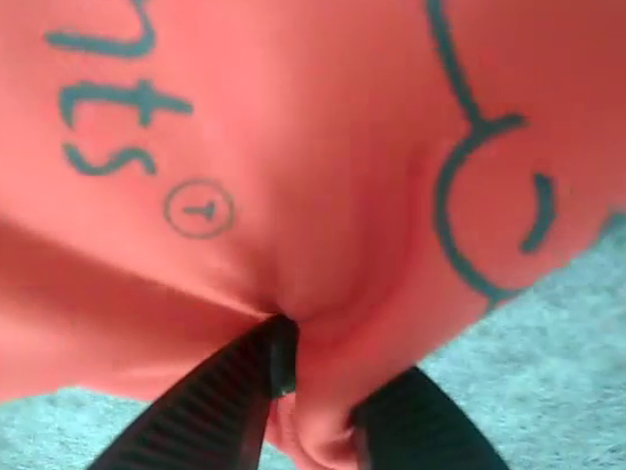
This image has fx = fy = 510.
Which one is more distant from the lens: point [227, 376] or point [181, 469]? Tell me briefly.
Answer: In this photo, of point [227, 376] and point [181, 469], the more distant one is point [227, 376].
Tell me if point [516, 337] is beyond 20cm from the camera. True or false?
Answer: False.
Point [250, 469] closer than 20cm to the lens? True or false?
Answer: True.
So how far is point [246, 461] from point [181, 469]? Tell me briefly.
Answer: The 3D distance between point [246, 461] and point [181, 469] comes to 1.3cm.
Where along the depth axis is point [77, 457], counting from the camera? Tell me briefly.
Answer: From the viewpoint of this photo, point [77, 457] is 20.4cm away.
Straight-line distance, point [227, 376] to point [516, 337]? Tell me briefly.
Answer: As the crow flies, point [227, 376] to point [516, 337] is 7.3cm.
